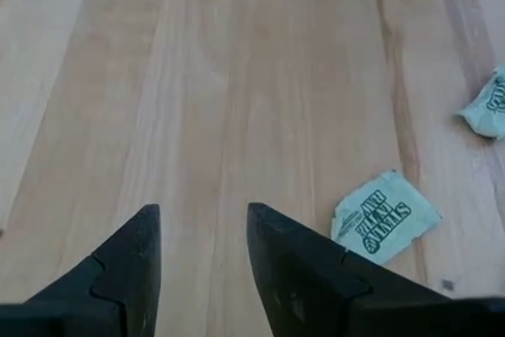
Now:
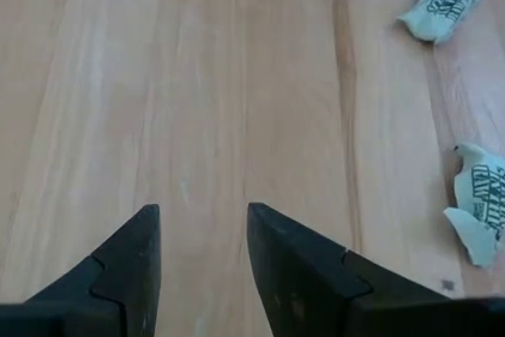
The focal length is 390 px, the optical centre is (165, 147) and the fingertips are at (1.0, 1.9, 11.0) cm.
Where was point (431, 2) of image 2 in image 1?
[490, 100]
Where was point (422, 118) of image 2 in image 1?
[488, 212]
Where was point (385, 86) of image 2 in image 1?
[449, 181]
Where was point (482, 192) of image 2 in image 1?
out of view
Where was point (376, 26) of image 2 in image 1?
[435, 120]
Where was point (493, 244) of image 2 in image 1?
out of view
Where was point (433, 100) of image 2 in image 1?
[498, 195]
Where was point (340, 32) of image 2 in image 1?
[401, 125]
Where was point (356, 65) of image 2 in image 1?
[419, 157]
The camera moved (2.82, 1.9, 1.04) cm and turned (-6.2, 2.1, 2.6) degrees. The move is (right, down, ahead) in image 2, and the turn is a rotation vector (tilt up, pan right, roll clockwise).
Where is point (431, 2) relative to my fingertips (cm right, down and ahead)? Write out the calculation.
Same point in image 1: (490, 100)
Lens distortion: small
Without the rotation = (490, 100) rotated by (6.2, -2.1, -2.6) degrees = (470, 44)
Shift in y = 44 - 2 = 42 px
Pixels from centre = 44 - 147 = -103 px
Depth = (focal length × move down - pixels from centre × move ahead) / shift = (390 × 1.9 - (-103) × 1.04) / 42 = (741 - (-107.12)) / 42 = 848.12 / 42 = 20.2 cm
Right of the camera ≈ 14.0 cm
Down from the camera ≈ -7.6 cm
From the fingertips = (right, down, depth) - fingertips = (14.0, -7.6, 20.2) - (1.0, 1.9, 11.0) = (13.0, -9.5, 9.2) cm
Would closing now pinch that exact spot? no
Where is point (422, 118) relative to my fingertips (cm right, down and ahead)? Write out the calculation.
Same point in image 1: (488, 212)
Lens distortion: small
Without the rotation = (488, 212) rotated by (6.2, -2.1, -2.6) degrees = (463, 154)
Shift in x = 463 - 422 = 41 px
Pixels from centre = 463 - 165 = 298 px
Depth = (focal length × move right - pixels from centre × move ahead) / shift = (390 × 2.82 - 298 × 1.04) / 41 = (1099.8 - 309.92) / 41 = 789.88 / 41 = 19.3 cm
Right of the camera ≈ 12.9 cm
Down from the camera ≈ -1.5 cm
From the fingertips = (right, down, depth) - fingertips = (12.9, -1.5, 19.3) - (1.0, 1.9, 11.0) = (11.9, -3.4, 8.3) cm
Would closing now pinch that exact spot? no
